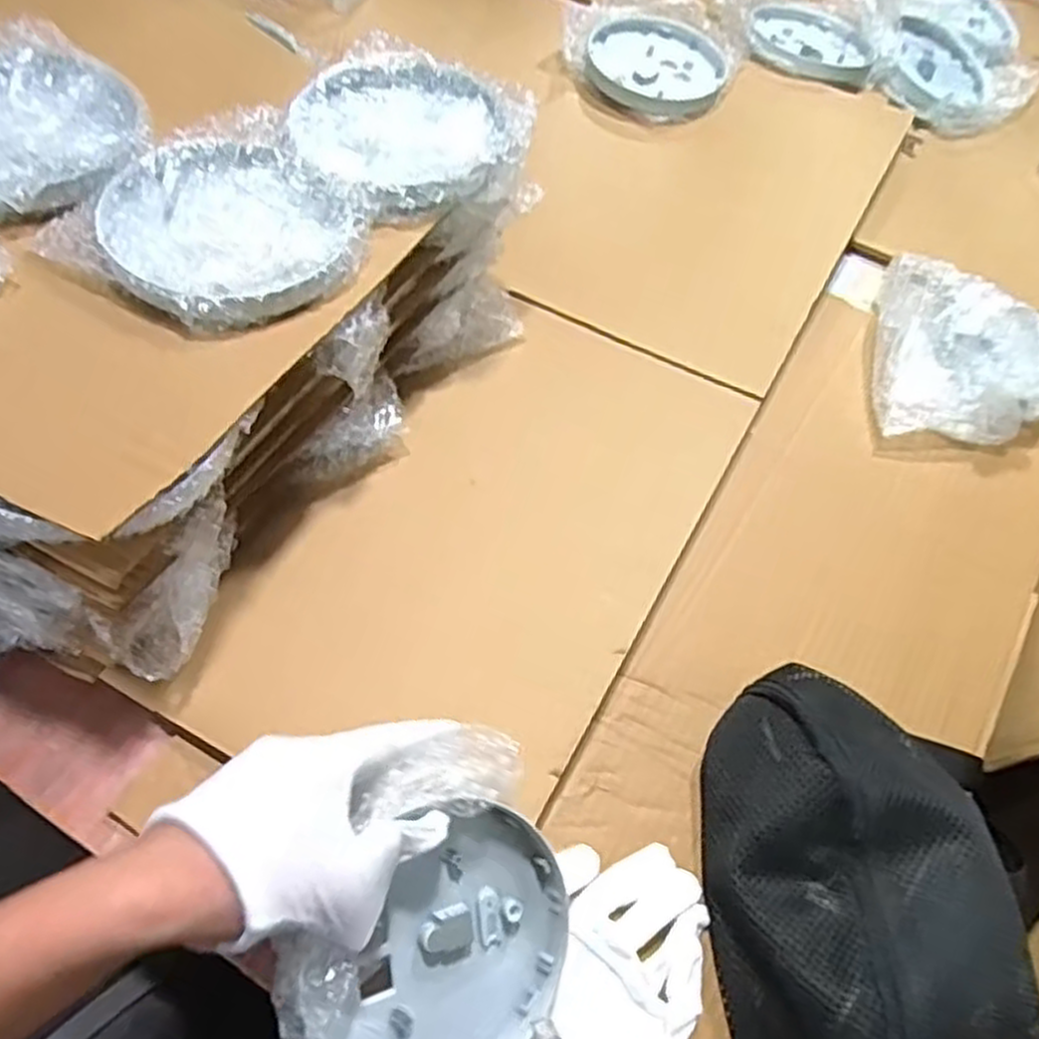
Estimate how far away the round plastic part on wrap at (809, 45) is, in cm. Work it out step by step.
Endpoints: (745, 26), (873, 56)
Real span ≈ 13.9 cm
Span in the image = √((873 - 745)² + (56 - 26)²) = 131 px
Focal length ≈ 790 px
Distance from the camera = focal length × real span / span in the image = 790 × 13.9 / 131 = 83.8 cm
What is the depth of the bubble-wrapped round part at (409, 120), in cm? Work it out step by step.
Endpoints: (297, 95), (514, 183)
Real span ≈ 14.8 cm
Span in the image = √((514 - 297)² + (183 - 95)²) = 234 px
Distance from the camera = focal length × real span / span in the image = 790 × 14.8 / 234 = 50.0 cm
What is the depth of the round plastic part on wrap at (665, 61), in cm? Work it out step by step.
Endpoints: (582, 68), (730, 68)
Real span ≈ 14.4 cm
Span in the image = 730 - 582 = 148 px
Distance from the camera = focal length × real span / span in the image = 790 × 14.4 / 148 = 76.9 cm
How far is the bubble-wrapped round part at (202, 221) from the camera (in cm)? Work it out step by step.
Endpoints: (69, 268), (273, 113)
Real span ≈ 14.4 cm
Span in the image = √((273 - 69)² + (268 - 113)²) = 256 px
Distance from the camera = focal length × real span / span in the image = 790 × 14.4 / 256 = 44.4 cm
